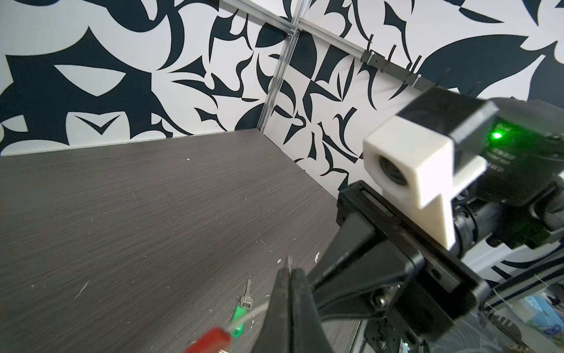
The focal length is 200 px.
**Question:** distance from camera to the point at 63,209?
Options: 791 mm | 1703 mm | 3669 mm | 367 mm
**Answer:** 367 mm

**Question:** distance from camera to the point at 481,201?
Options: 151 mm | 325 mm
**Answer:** 151 mm

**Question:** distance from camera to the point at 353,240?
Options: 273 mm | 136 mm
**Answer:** 136 mm

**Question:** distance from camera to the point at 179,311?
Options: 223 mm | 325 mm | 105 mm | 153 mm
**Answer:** 325 mm

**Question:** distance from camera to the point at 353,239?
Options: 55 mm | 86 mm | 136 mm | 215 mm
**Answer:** 136 mm

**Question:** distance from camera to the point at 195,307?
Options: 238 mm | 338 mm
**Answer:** 338 mm

